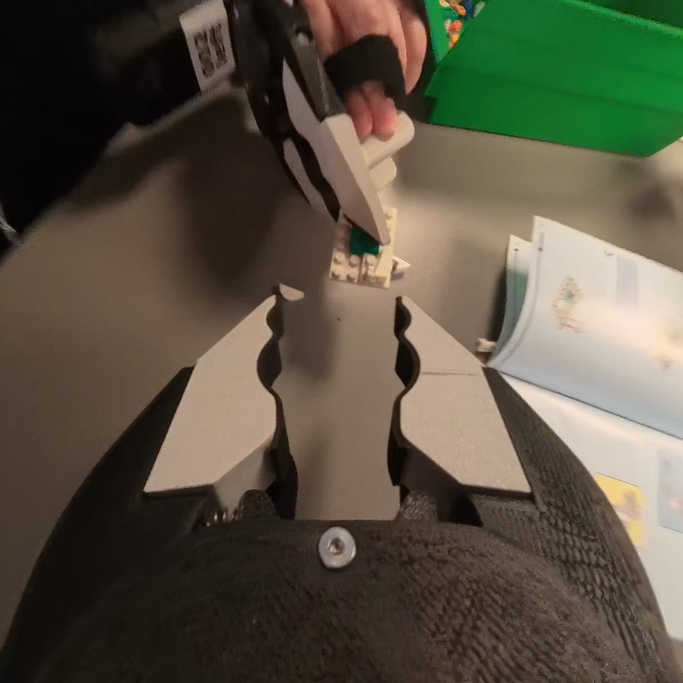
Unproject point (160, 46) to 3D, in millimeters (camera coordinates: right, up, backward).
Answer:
(-94, 154, -156)

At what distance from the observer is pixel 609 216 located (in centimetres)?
29.7

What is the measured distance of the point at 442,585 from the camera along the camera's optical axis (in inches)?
1.88

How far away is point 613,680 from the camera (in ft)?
0.133

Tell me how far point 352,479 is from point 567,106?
0.346 m

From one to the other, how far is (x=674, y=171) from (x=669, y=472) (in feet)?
1.070

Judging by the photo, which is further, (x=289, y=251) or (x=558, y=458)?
(x=289, y=251)

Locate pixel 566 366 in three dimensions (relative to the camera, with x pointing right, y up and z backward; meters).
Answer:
(0.154, -0.016, -0.218)

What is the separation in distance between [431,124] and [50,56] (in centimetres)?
26.8

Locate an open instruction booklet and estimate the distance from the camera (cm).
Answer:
(616, 338), 21.5 cm

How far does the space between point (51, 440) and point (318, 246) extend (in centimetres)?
18.3

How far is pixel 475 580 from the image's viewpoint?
4.8 centimetres

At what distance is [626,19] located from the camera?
19.5 centimetres

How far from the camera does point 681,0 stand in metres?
0.301

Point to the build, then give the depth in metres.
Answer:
[360, 270], 0.165 metres

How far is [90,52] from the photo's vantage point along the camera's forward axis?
0.481ft

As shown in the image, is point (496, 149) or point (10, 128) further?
point (496, 149)

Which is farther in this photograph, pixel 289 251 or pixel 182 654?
pixel 289 251

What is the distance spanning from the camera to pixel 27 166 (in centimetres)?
17.8
